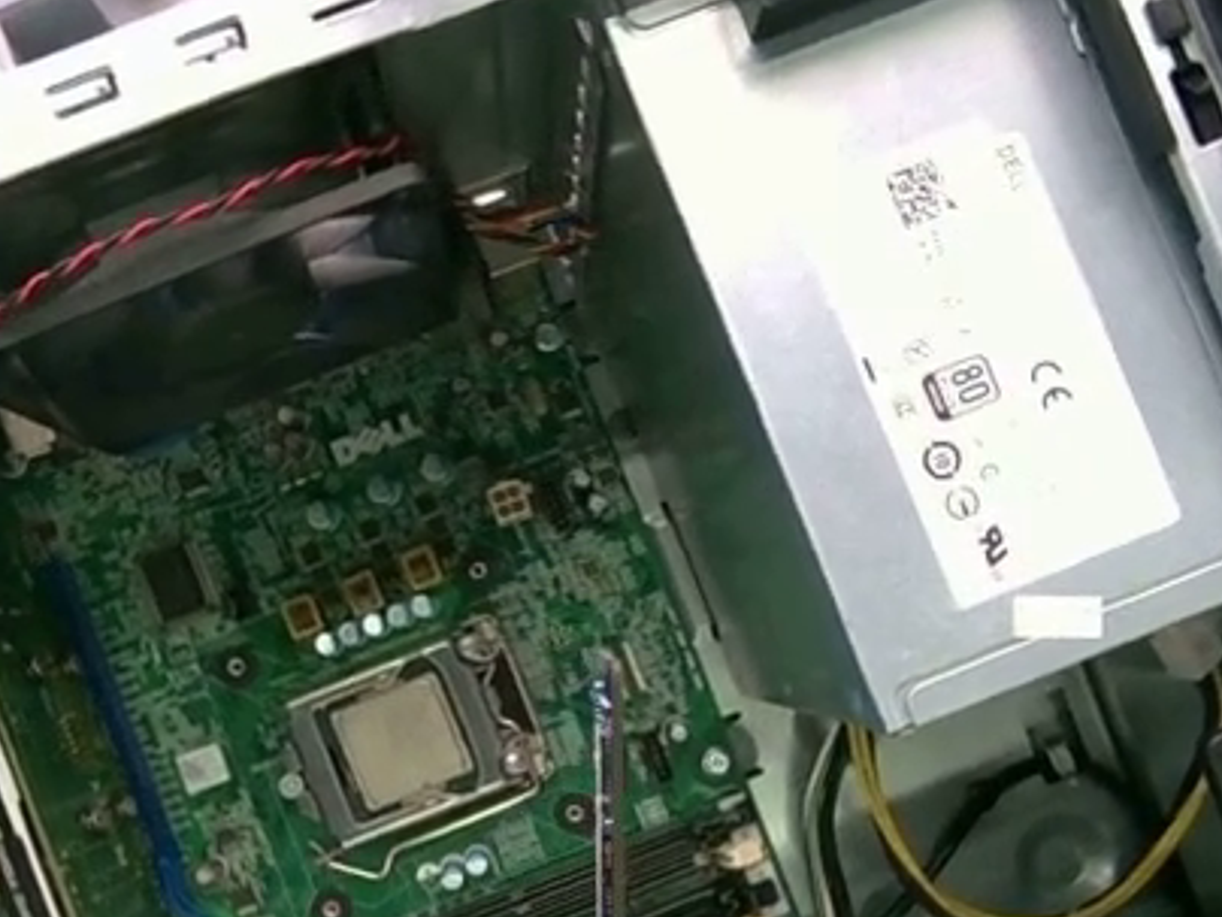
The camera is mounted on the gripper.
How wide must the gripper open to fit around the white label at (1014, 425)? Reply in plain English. The span of the white label at (1014, 425) from edge to edge is 4.2 centimeters.
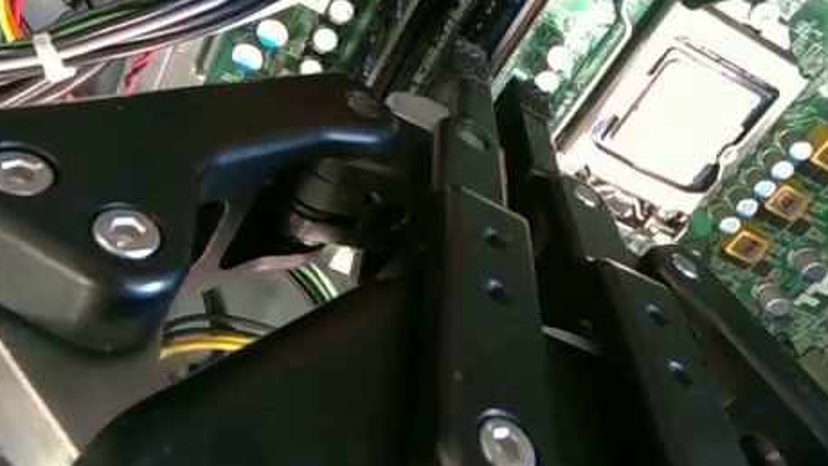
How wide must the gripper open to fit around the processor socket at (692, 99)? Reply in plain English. The span of the processor socket at (692, 99) from edge to edge is 5.4 centimeters.
